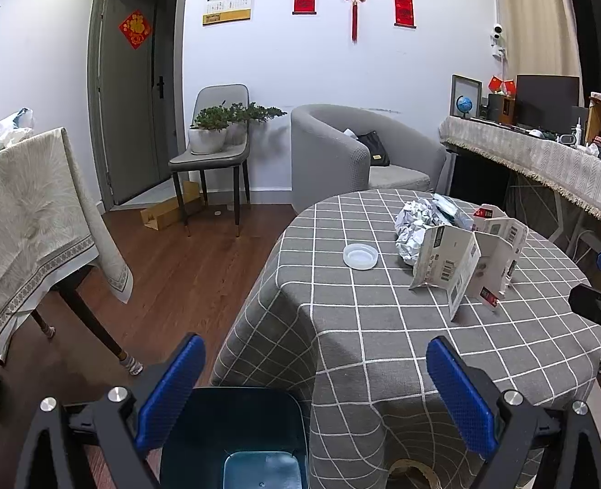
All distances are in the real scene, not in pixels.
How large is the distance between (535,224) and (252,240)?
1.637 m

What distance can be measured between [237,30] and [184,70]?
0.428 m

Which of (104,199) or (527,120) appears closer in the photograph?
(527,120)

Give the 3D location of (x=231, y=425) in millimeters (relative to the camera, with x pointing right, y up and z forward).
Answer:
(-146, -365, 474)

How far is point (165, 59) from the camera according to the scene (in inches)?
82.17

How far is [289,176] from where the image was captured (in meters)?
1.811

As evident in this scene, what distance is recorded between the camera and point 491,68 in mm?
1322

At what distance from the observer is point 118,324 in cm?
88.2

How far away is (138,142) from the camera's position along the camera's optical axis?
213.9cm

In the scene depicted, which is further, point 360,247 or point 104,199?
point 104,199

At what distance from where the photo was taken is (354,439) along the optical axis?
197mm

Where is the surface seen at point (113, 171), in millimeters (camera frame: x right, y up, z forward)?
(-1594, 634, 1946)

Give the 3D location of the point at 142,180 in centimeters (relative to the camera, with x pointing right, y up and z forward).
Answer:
(-148.9, 61.2, 230.1)

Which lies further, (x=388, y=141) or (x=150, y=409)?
(x=388, y=141)

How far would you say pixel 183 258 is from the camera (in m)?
1.288

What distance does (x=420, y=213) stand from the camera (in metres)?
0.336

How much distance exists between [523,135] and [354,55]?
1.081m

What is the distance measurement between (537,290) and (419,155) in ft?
4.131

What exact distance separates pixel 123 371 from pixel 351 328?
84.7 cm

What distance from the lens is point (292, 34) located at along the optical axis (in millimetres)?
1363

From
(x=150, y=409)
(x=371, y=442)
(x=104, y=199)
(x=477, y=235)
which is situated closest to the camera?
(x=150, y=409)

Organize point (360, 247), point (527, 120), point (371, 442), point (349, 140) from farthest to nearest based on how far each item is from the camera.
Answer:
point (527, 120)
point (349, 140)
point (360, 247)
point (371, 442)

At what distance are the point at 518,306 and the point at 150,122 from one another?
2.874 meters
